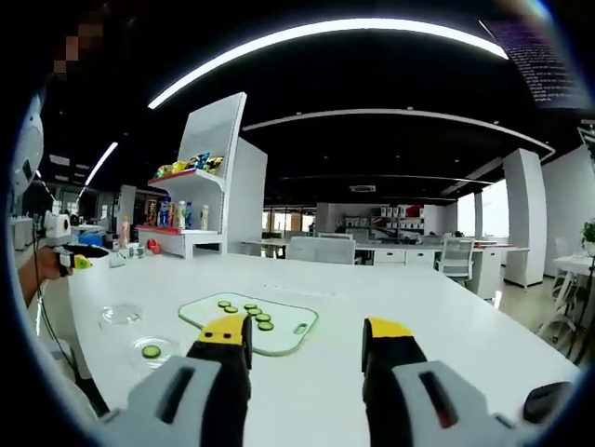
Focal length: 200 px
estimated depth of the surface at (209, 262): 96.1 cm.
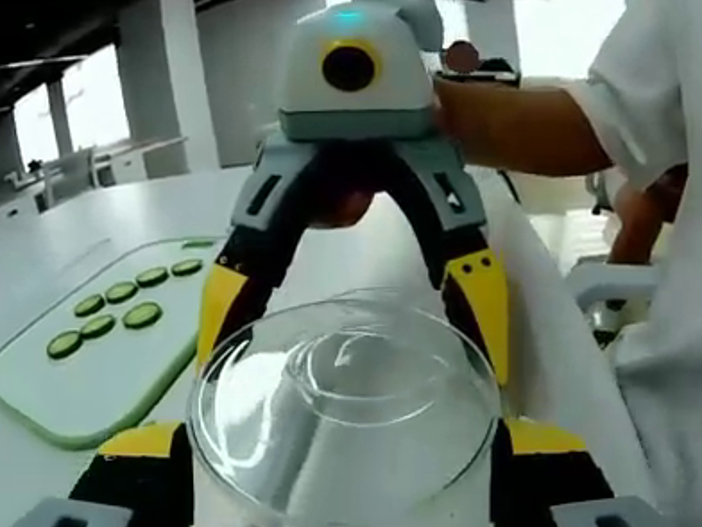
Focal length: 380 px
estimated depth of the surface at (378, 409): 13.2 cm.
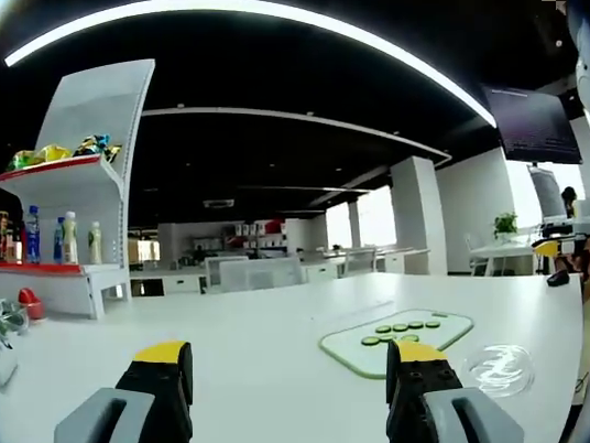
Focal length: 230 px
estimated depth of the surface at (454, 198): 450.3 cm.
